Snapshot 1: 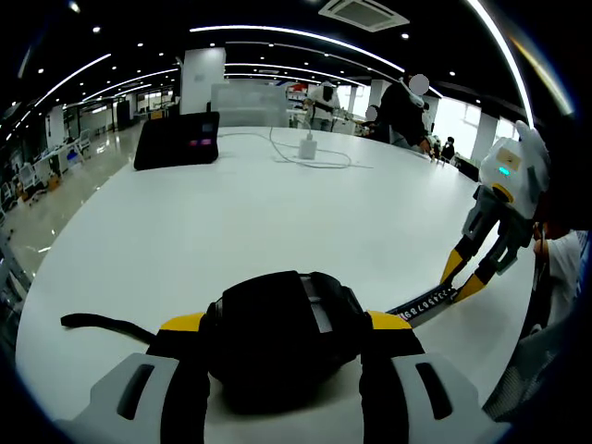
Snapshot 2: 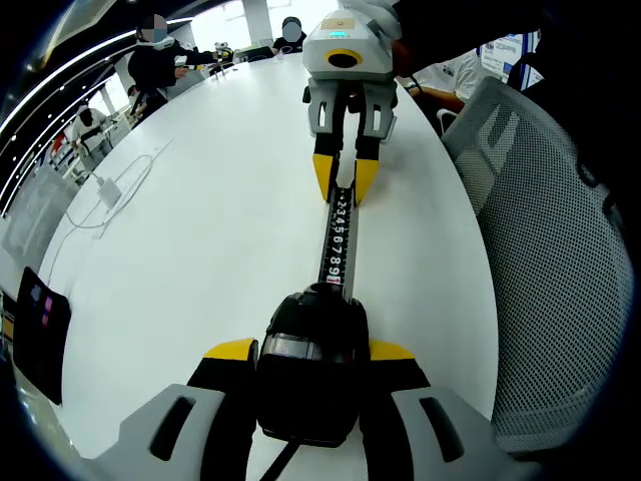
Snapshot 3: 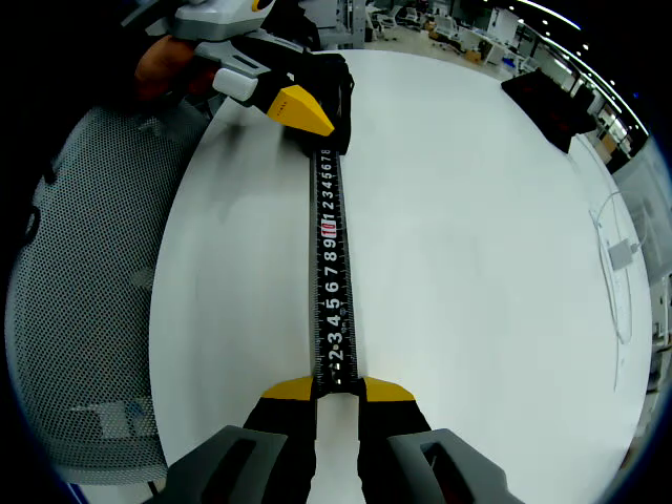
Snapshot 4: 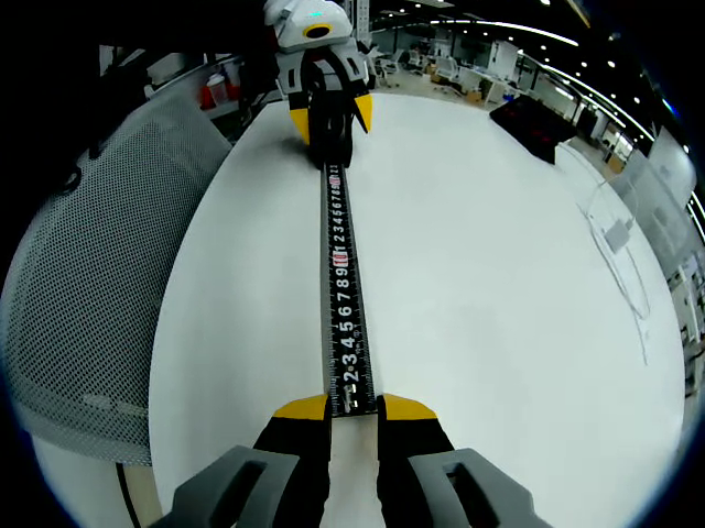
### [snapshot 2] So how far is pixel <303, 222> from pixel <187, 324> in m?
0.150 metres

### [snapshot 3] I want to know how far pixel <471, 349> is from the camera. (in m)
0.126 metres

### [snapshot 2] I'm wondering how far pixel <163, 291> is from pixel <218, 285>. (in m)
0.072 metres

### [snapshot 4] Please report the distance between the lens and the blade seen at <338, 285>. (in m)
0.153 metres

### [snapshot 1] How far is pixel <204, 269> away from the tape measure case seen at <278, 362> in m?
0.146 metres

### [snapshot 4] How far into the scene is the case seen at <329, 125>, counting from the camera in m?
0.208 metres

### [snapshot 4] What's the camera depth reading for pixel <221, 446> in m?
0.102 metres

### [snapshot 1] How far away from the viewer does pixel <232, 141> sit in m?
0.621 metres

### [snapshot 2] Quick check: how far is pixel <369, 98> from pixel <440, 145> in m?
0.190 metres

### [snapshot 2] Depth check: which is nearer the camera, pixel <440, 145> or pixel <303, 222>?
Pixel <303, 222>

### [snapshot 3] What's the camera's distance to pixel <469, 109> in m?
0.219 metres

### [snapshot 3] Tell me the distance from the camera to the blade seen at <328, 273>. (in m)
0.126 metres

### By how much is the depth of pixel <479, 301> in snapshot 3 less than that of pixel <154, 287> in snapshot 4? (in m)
0.035 metres

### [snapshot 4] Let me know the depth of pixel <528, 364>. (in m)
0.133 metres

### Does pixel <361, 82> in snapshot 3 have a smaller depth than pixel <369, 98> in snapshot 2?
No

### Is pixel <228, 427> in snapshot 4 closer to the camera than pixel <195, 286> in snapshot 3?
Yes

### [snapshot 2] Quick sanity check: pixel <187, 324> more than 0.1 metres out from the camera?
Yes

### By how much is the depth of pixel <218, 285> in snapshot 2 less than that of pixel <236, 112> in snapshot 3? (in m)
0.040 metres

